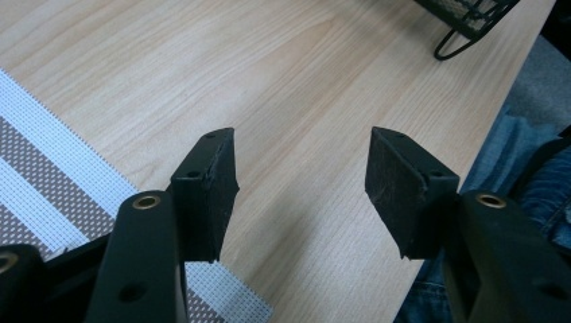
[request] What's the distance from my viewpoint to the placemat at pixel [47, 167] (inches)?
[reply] 4.9 inches
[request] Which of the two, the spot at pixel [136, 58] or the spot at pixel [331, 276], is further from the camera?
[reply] The spot at pixel [136, 58]
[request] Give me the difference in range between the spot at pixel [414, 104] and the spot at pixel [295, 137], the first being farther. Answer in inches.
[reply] 0.9 inches
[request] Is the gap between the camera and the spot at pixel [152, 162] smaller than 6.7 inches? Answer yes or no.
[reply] Yes
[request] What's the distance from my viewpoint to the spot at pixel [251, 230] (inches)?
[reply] 5.1 inches
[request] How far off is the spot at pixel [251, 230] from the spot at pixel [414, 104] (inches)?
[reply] 4.8 inches
